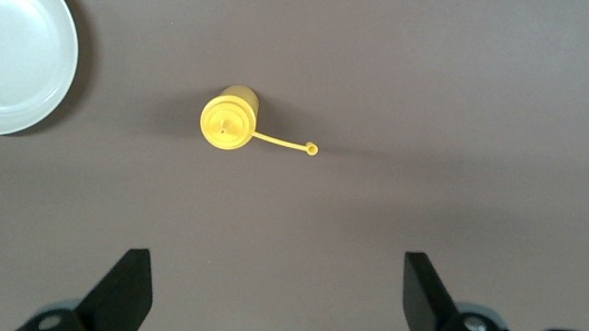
The yellow bottle lies ahead of the gripper tips, along the gripper axis, by 20 centimeters.
You point straight at the yellow bottle after moving 5 centimeters left and 3 centimeters up.
